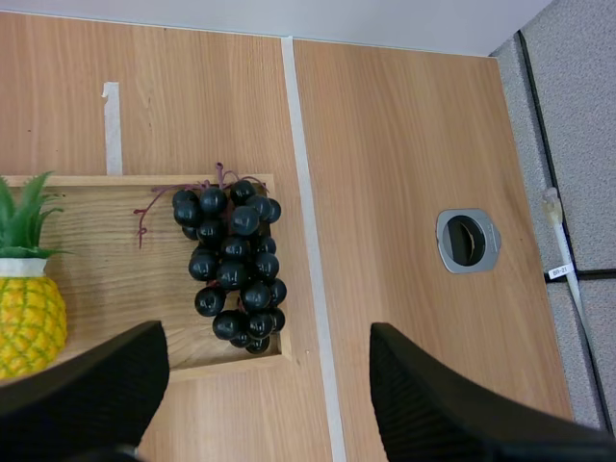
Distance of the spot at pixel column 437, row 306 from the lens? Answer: 37.5 cm.
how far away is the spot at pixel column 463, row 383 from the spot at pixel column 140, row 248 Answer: 28.0 cm.
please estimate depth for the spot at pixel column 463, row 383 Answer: 7.5 cm.
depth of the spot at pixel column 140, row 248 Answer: 29.8 cm.
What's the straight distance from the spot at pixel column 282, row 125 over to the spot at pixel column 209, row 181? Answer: 9.9 cm.
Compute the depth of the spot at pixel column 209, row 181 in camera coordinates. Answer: 30.8 cm.
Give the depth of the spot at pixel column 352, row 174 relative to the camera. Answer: 37.3 cm.
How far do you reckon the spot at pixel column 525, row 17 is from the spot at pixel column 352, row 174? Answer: 25.6 cm.
